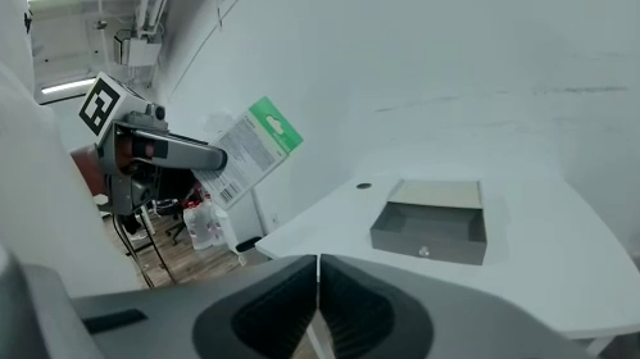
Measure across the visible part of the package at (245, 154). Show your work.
Actual size ≈ 7.0 cm
Edge pixels: (223, 130), (265, 176)
Size in pixels = sqrt((265 - 223)^2 + (176 - 130)^2) = 62 px
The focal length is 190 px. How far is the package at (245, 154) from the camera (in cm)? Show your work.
Depth = focal length * actual size / size in pixels = 190 * 7.0 / 62 = 21.5 cm
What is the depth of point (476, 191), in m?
0.369
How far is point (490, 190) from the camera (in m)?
0.471
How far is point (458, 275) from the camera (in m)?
0.251
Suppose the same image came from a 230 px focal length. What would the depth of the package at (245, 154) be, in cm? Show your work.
Depth = focal length * actual size / size in pixels = 230 * 7.0 / 62 = 26.0 cm
